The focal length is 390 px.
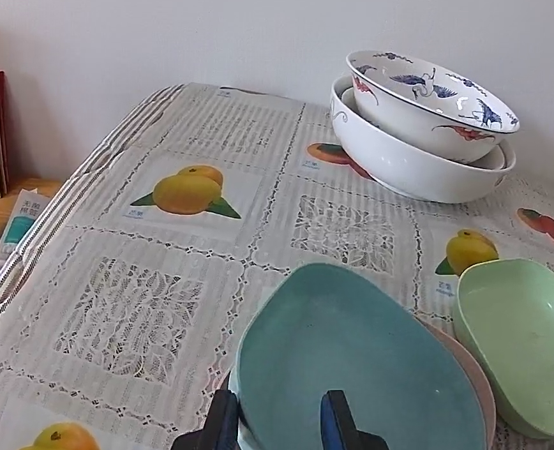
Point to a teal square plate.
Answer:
[362, 364]

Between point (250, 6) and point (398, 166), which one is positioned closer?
point (398, 166)

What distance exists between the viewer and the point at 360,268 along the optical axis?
0.28m

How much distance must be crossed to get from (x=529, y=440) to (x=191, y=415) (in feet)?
0.73

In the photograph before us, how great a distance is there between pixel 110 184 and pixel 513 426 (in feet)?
1.18

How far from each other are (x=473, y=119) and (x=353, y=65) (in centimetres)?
15.0

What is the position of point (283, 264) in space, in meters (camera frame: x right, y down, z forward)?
(0.005, 0.028, 0.275)

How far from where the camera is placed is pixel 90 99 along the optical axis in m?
0.52

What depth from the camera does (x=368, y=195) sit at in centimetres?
35.8

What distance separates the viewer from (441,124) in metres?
0.30

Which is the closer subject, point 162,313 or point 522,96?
point 162,313

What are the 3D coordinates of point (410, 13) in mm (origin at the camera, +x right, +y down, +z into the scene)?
(155, -263, 407)

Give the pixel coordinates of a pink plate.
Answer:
[470,364]

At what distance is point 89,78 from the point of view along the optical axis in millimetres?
503

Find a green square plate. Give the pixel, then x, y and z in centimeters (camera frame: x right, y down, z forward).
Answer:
[534, 338], at (21.0, 8.2, 25.9)

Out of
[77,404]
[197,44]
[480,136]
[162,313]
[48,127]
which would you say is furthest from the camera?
[48,127]

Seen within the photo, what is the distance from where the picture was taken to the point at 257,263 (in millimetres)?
272

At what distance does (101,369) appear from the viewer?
0.646 feet

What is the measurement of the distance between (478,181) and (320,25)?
0.27m

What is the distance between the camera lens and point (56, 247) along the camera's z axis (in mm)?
259
